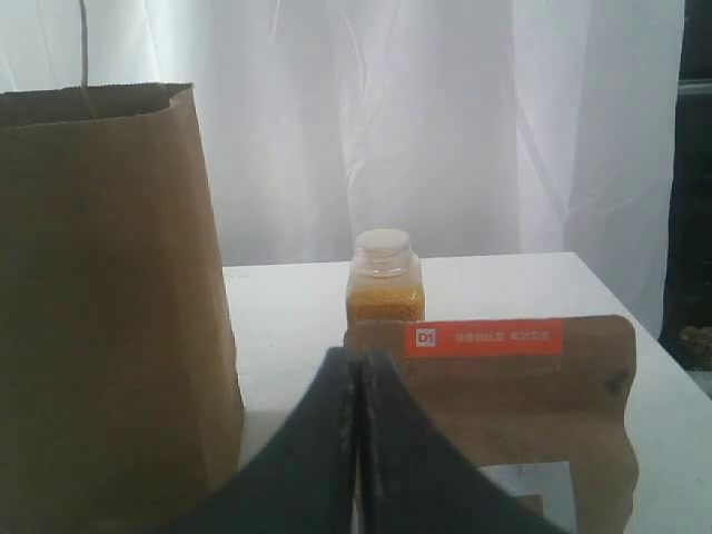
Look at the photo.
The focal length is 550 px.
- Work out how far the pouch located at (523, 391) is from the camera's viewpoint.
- About 22.9 cm from the camera.
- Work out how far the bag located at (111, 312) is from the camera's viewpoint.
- About 24.5 cm from the camera.
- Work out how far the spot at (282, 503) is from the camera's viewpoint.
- About 6.5 cm from the camera.
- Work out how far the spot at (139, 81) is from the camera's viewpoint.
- About 75.0 cm from the camera.
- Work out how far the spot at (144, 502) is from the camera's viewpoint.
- About 29.5 cm from the camera.
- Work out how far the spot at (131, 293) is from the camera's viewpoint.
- About 24.4 cm from the camera.
